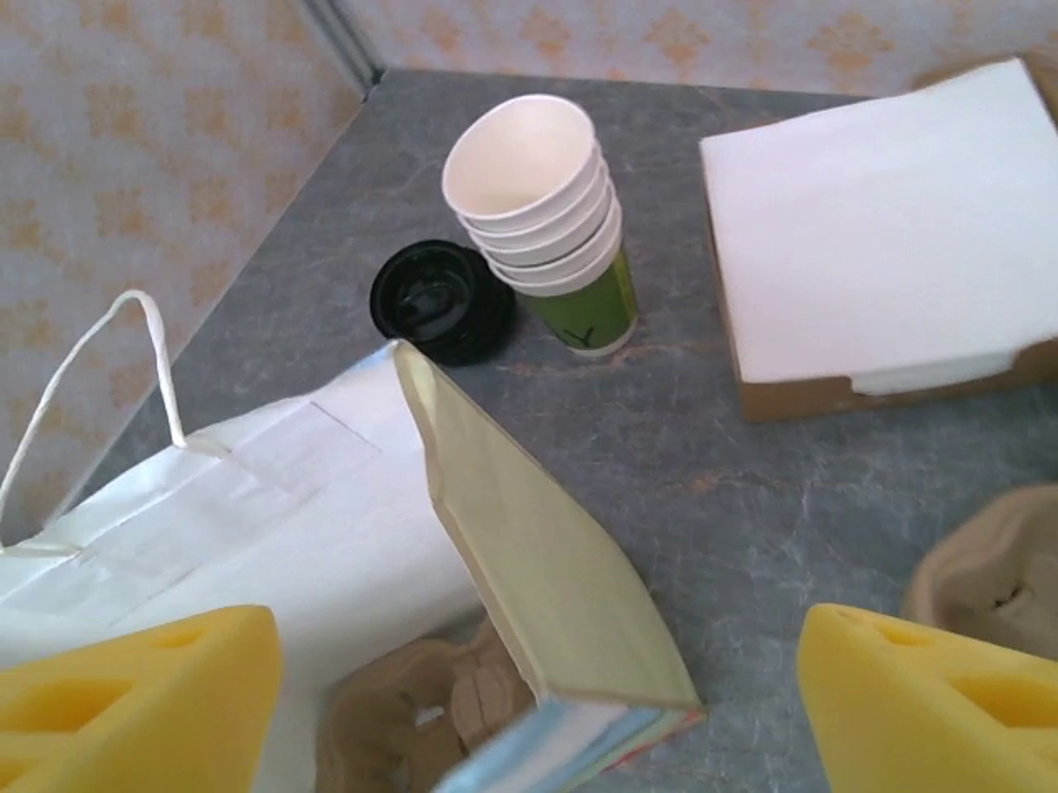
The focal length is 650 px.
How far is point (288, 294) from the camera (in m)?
0.646
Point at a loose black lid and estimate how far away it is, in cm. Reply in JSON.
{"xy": [438, 301], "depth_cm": 50.0}
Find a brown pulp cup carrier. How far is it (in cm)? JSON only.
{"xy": [414, 719], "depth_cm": 39.8}
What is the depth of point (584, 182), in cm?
33.8
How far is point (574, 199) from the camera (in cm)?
34.0
